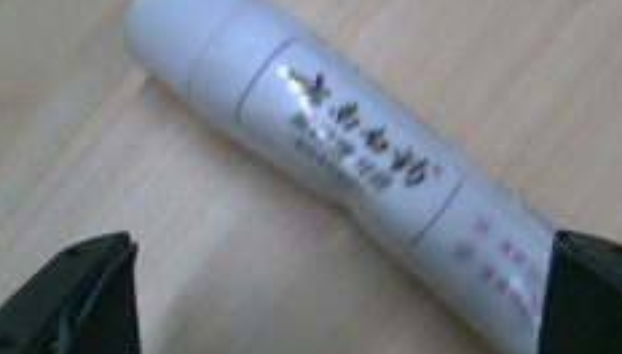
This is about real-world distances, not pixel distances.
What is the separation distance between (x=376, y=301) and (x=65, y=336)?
8.3 cm

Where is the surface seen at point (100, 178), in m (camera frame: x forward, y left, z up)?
(0.138, 0.051, 0.000)

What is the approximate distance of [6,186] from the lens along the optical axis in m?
0.135

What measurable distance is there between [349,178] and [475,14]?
0.242 feet

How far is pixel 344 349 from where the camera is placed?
13.3cm

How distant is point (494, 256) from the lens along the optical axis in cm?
11.4

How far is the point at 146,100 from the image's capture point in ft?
0.475

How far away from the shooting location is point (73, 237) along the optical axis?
0.133m

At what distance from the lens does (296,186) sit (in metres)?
0.143

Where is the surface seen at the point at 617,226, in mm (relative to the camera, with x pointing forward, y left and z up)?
(149, -77, -13)

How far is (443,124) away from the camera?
15.2 cm

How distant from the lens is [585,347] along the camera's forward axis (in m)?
0.082

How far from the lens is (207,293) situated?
0.133 meters

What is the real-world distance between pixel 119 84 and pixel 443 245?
0.088 metres

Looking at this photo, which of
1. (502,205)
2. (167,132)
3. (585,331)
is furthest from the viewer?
(167,132)

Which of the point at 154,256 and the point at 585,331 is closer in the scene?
the point at 585,331

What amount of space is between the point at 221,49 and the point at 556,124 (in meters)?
0.090

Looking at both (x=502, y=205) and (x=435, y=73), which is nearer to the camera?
(x=502, y=205)

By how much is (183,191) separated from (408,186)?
5.6 centimetres

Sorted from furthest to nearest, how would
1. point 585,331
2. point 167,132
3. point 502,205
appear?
point 167,132 → point 502,205 → point 585,331

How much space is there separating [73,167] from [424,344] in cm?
9.4

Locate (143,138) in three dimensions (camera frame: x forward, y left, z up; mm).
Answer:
(142, 41, 9)

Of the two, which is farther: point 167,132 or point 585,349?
point 167,132
